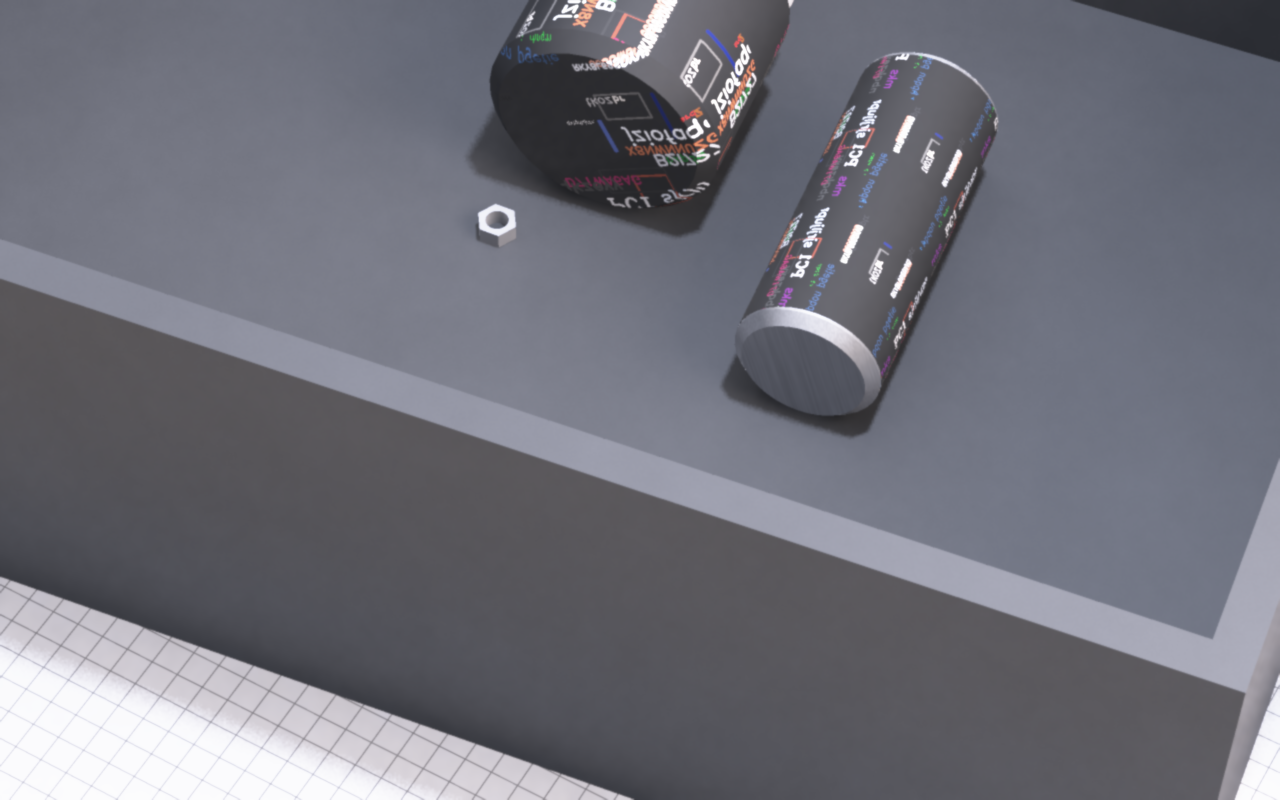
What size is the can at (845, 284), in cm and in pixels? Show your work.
Physical span ≈ 13.9 cm
Edges: (786, 405), (953, 64)
Span in pixels = sqrt((953 - 786)^2 + (405 - 64)^2) = 380 px
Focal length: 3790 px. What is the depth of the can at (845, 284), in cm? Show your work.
Depth = focal length * physical span / span in pixels = 3790 * 13.9 / 380 = 138.6 cm
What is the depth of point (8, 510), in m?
1.234
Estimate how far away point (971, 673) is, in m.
1.092
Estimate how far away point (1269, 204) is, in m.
1.373
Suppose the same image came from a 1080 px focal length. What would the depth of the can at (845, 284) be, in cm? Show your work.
Depth = focal length * physical span / span in pixels = 1080 * 13.9 / 380 = 39.5 cm
